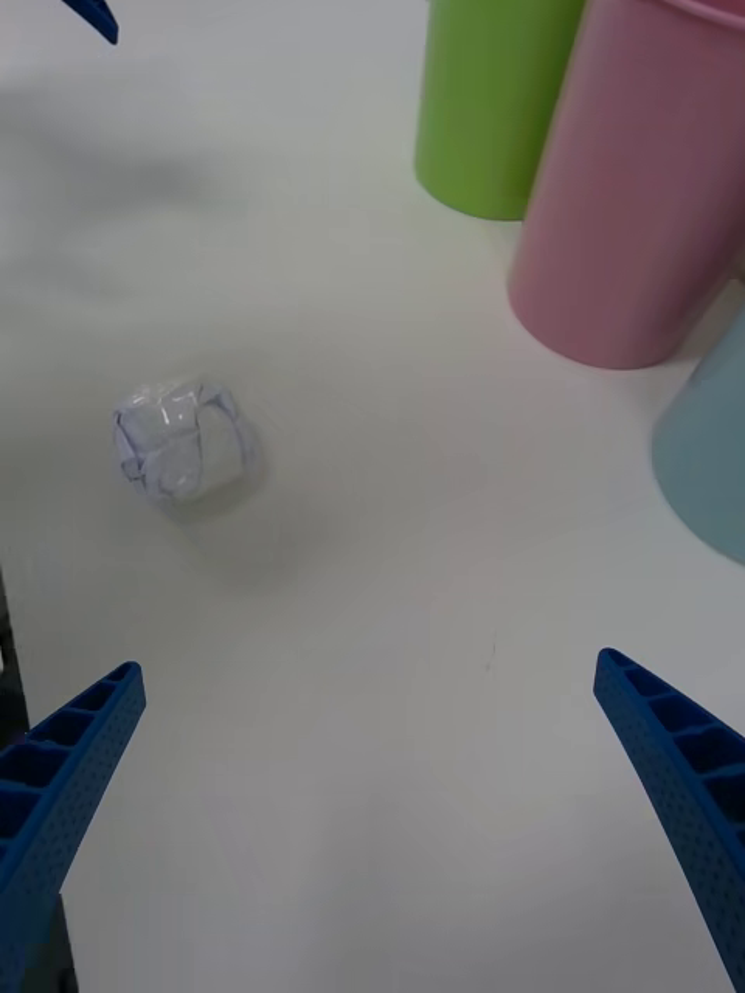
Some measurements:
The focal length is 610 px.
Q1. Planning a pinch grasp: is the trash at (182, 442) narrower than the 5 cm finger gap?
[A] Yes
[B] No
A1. B

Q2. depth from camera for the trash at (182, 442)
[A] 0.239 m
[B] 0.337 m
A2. B

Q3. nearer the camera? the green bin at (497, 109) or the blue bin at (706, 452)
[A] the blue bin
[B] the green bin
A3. A

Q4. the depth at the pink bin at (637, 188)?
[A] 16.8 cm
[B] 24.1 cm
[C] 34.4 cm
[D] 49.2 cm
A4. C

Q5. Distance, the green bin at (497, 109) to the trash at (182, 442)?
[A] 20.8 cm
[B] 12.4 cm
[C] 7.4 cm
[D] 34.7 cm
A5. D

